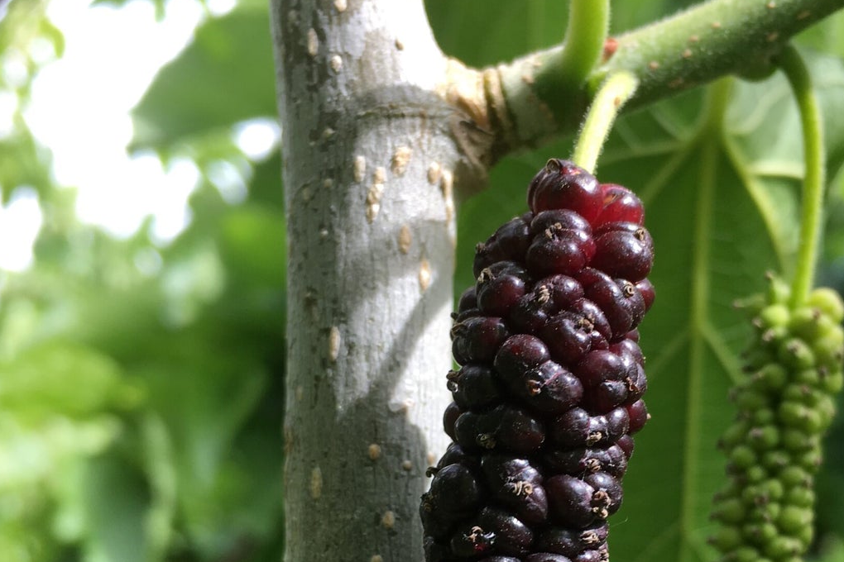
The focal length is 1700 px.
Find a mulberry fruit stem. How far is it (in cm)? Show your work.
Pixel: (809, 177)
Edges: (790, 45), (807, 298)
Span in pixels = √((807 − 790)² + (298 − 45)²) = 254 px
True span ≈ 2.5 cm
Depth = focal length × true span ÷ span in pixels = 1700 × 2.5 ÷ 254 = 16.7 cm
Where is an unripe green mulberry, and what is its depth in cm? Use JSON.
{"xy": [761, 542], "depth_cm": 16.5}
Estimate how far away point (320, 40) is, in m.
0.151
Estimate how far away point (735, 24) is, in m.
0.156
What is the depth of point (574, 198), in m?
0.138
